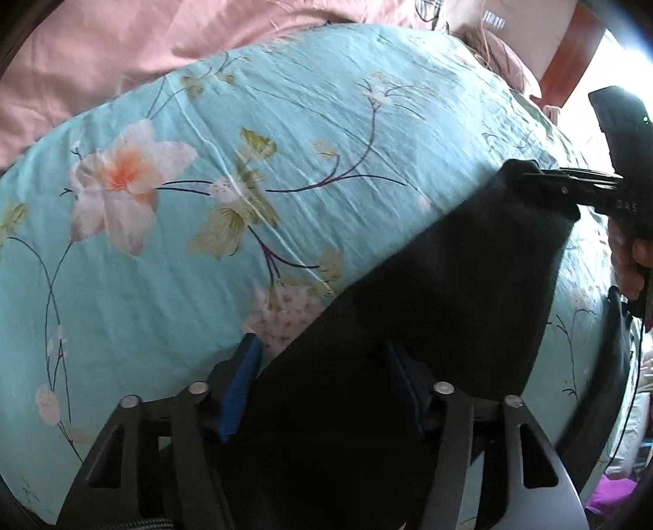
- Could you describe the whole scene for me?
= A black piece of fabric is stretched over a floral cloth, with black gripper jaws at the bottom of the view. On the right, a hand holds another black device that is at the far end of the dark fabric. Pink fabric lies at the top, and bright light comes in at the upper right.
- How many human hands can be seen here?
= One, partly visible.
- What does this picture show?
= It shows a dark piece of fabric stretched out above flowery bedding, between black gripper jaws in the foreground and a hand-held black device on the right.
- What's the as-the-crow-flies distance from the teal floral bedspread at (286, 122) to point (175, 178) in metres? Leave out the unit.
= 0.084
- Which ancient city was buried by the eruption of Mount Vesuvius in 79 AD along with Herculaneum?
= Pompeii was buried by that eruption.
